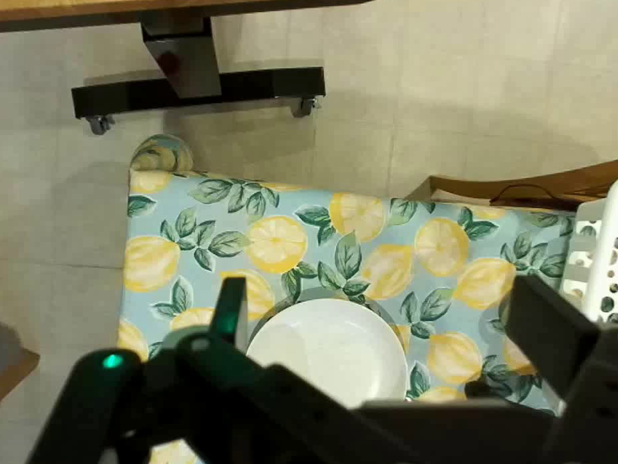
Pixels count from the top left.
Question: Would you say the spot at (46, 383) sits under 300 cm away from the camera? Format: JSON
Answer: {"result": true}

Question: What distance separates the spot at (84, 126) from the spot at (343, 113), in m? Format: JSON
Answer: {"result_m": 0.715}

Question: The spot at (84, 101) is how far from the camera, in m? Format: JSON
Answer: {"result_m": 1.214}

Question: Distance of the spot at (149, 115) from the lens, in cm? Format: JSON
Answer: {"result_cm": 133.5}

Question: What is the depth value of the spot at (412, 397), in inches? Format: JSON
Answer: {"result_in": 26.7}

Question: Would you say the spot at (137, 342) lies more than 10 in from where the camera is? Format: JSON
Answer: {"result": true}

